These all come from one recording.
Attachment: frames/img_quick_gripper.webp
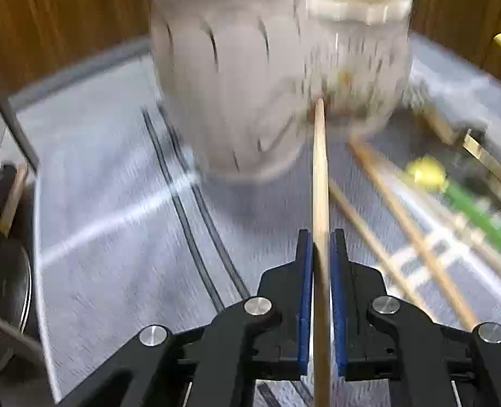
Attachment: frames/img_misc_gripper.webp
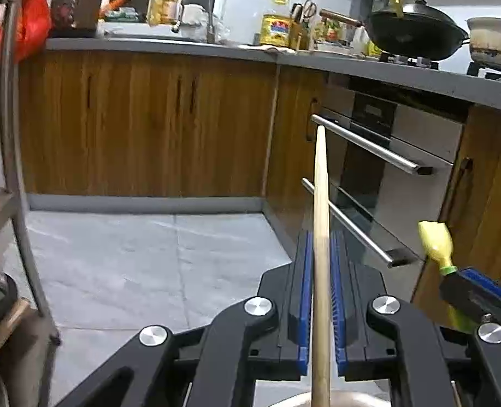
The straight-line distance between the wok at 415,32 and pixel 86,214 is 1.563 meters.
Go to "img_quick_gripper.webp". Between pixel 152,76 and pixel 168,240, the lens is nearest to pixel 168,240.
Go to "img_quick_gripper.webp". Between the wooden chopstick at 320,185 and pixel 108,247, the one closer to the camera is the wooden chopstick at 320,185.
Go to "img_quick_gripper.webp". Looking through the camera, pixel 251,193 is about 0.210 meters away.
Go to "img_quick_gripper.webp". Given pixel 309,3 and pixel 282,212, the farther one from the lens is pixel 282,212.
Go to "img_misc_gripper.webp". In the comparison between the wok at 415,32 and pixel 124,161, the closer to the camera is the wok at 415,32.
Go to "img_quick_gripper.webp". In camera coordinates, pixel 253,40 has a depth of 0.137 meters.
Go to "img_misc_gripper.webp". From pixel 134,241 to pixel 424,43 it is 1.316 meters.
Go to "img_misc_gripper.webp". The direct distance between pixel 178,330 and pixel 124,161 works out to 0.799 meters.
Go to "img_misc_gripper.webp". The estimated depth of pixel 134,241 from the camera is 1.369 meters.
